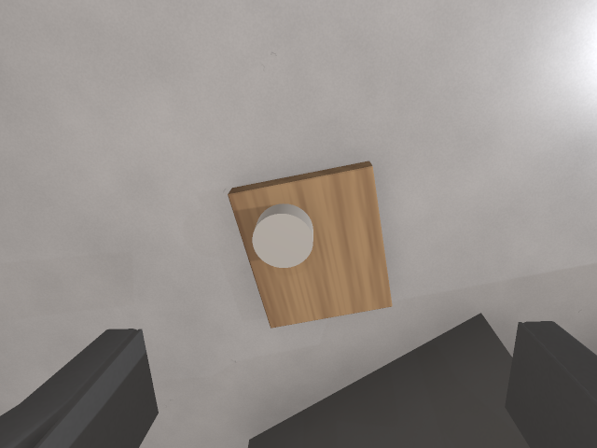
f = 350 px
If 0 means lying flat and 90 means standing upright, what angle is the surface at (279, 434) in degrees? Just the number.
90

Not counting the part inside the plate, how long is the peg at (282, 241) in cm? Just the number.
1

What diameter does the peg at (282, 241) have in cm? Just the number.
2

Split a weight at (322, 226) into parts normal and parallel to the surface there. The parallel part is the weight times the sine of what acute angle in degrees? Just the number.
0

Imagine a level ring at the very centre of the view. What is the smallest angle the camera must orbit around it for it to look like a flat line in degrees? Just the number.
66

